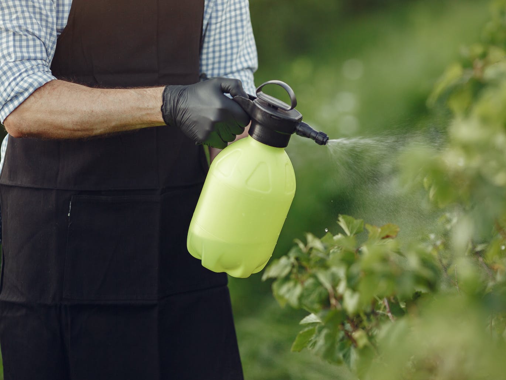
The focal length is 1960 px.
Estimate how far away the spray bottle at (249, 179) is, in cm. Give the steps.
Opposite edges: (291, 88), (204, 267)
True size ≈ 28.7 cm
Size in pixels = √((291 − 204)² + (267 − 88)²) = 199 px
Distance = focal length × true size / size in pixels = 1960 × 28.7 / 199 = 282.7 cm
